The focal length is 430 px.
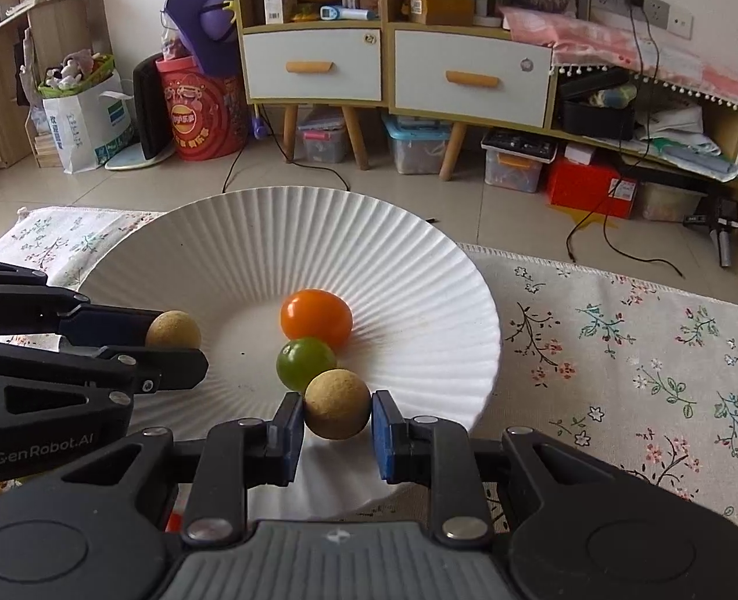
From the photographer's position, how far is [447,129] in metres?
1.017

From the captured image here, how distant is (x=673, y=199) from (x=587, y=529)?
1179mm

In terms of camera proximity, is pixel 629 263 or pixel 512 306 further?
pixel 629 263

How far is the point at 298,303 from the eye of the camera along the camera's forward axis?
0.207 m

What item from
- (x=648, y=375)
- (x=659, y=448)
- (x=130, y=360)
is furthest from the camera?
(x=648, y=375)

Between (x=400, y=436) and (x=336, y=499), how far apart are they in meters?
0.047

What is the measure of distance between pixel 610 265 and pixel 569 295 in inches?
27.16

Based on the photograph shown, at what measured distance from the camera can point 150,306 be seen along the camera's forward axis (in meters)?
0.208

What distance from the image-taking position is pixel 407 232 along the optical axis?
0.808 feet

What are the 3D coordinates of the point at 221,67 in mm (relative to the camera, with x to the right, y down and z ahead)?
(-404, -657, 1038)

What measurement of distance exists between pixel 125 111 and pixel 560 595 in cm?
169.0

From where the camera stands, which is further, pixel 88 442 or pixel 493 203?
pixel 493 203

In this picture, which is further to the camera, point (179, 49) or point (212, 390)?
point (179, 49)

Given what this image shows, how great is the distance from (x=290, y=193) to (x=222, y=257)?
0.061 m

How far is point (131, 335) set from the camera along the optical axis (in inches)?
6.66

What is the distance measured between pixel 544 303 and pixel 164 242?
231 mm

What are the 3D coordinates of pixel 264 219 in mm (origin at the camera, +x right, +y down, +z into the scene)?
(-64, -50, 258)

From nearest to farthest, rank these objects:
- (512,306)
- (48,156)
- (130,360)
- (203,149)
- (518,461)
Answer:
(518,461) → (130,360) → (512,306) → (203,149) → (48,156)

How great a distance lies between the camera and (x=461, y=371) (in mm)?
178

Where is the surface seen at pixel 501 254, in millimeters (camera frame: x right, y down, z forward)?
(90, -31, 282)

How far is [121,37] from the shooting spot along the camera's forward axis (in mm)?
1211

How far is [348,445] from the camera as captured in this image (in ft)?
0.503

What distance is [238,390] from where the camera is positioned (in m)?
0.196
